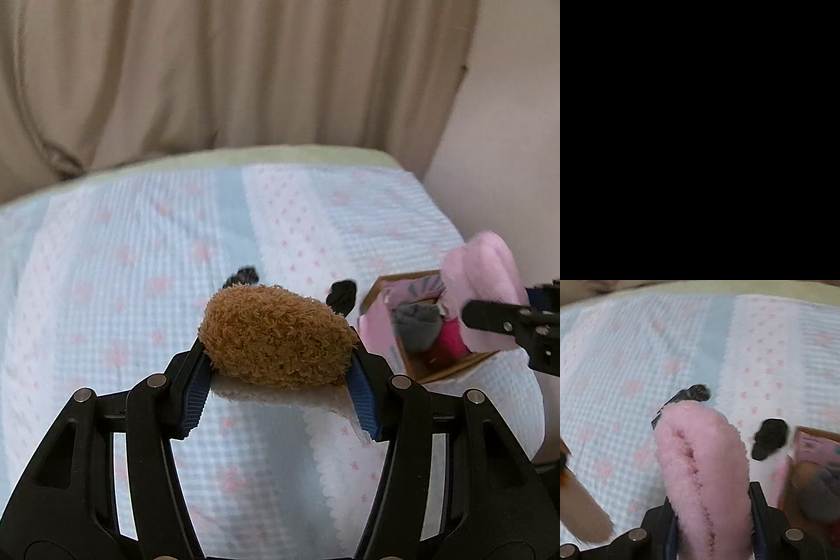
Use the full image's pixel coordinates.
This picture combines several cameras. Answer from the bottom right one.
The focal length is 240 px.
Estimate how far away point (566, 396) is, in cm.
52.1
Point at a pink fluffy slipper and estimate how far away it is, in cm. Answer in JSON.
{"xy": [705, 493], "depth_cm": 8.5}
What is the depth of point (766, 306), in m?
0.532
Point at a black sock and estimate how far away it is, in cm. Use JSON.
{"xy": [769, 436], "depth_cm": 36.2}
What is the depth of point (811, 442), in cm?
30.5
